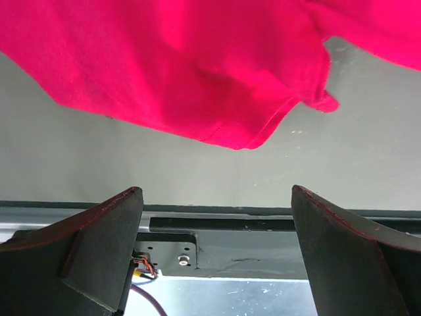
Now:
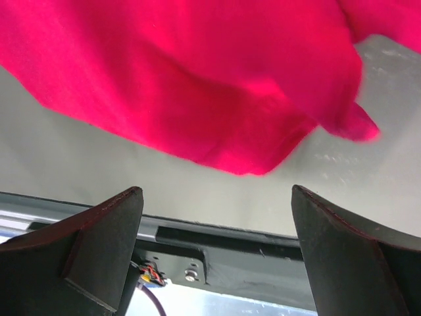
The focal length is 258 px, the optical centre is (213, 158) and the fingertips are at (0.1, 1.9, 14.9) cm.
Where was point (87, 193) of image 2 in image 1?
[83, 190]
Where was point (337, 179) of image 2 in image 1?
[308, 149]
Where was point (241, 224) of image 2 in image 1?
[230, 201]
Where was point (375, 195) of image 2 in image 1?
[336, 159]
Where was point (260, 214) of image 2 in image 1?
[248, 190]
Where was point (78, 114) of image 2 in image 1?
[97, 108]
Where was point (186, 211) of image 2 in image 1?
[182, 196]
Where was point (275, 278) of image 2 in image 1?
[259, 251]
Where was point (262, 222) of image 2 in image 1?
[249, 198]
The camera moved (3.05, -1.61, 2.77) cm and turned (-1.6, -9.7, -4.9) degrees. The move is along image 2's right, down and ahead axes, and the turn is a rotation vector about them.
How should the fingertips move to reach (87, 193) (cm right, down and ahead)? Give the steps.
Match in image 1: (83, 190)
Lens distortion: small
Without the rotation = (83, 190) rotated by (1.6, 9.7, 4.9) degrees = (132, 172)
Parallax in x = 132 - 87 = 45 px
Pixels from centre = 132 - 213 = -81 px
Depth = (focal length * move right - pixels from centre * move ahead) / parallax = (258 * 3.05 - (-81) * 2.77) / 45 = (786.9 - (-224.37)) / 45 = 1011.27 / 45 = 22.5 cm
Right of the camera: about -11.1 cm
Down from the camera: about 3.0 cm
Offset = (right, down, depth) - fingertips = (-11.1, 3.0, 22.5) - (0.1, 1.9, 14.9) = (-11.2, 1.1, 7.6) cm
Between the fingers? no
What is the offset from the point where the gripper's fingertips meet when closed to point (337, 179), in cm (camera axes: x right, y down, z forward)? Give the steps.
Match in image 1: (308, 149)
Lens distortion: small
Without the rotation = (308, 149) rotated by (1.6, 9.7, 4.9) degrees = (362, 152)
Parallax in y = 152 - 179 = -27 px
Pixels from centre = 152 - 158 = -6 px
Depth = (focal length * move down - pixels from centre * move ahead) / parallax = (258 * (-1.61) - (-6) * 2.77) / (-27) = (-415.38 - (-16.62)) / (-27) = -398.76 / (-27) = 14.8 cm
Right of the camera = (x - centre x) * depth / focal length = (337 - 213) * 14.8 / 258 = 7.1 cm
Down from the camera = (y - centre y) * depth / focal length = (179 - 158) * 14.8 / 258 = 1.2 cm
Offset = (right, down, depth) - fingertips = (7.1, 1.2, 14.8) - (0.1, 1.9, 14.9) = (7.0, -0.7, -0.1) cm
Between the fingers? no
